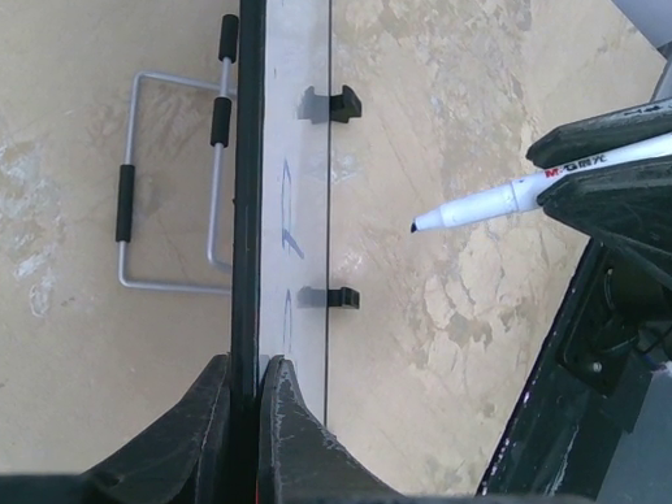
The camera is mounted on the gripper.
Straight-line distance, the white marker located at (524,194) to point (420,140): 0.347 meters.
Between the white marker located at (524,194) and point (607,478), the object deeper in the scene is point (607,478).
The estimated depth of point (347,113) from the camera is 0.447 meters.
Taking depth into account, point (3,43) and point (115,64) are 0.071 meters apart.
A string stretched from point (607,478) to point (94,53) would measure 0.563 meters.
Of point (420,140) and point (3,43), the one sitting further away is point (420,140).
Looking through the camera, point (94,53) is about 0.377 meters away.
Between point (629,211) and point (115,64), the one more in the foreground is point (629,211).
